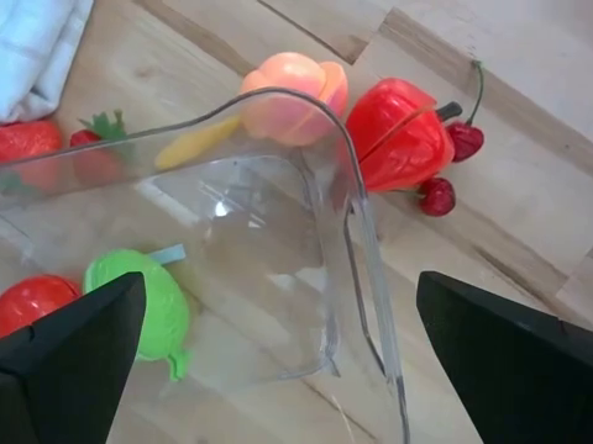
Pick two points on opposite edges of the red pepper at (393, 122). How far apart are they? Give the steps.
Physical size ≈ 5.6 cm
Edges: (379, 82), (416, 184)
Size in the image = √((416 - 379)² + (184 - 82)²) = 109 px
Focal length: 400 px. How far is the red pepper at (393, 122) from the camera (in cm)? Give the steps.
Depth = focal length · physical size / size in the image = 400 · 5.6 / 109 = 20.6 cm
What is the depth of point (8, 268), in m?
0.272
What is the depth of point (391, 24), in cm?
24.5
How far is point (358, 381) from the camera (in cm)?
26.0
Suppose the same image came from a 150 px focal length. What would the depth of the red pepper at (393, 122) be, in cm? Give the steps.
Depth = focal length · physical size / size in the image = 150 · 5.6 / 109 = 7.7 cm
